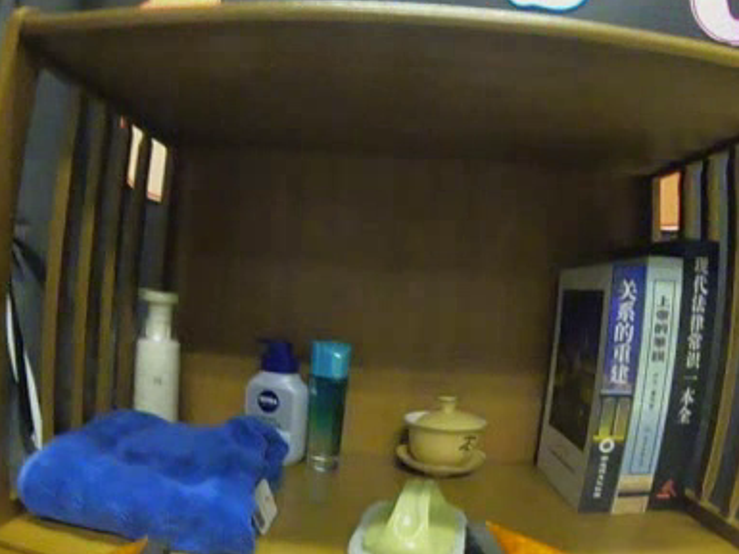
For this image, determine the depth of the white bottle at (158, 353). In mm, please. A rough figure will do.
Maybe 588mm.
Check whether the camera can see a folded blue towel. Return a boolean.
true
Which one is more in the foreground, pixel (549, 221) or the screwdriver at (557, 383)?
No screwdriver in view, so I can't say.
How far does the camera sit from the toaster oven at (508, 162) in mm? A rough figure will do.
I can't spot any toaster oven.
Give a pixel on a small lidded cup, and its distance along the optical axis in mm.
(444, 434), 588mm
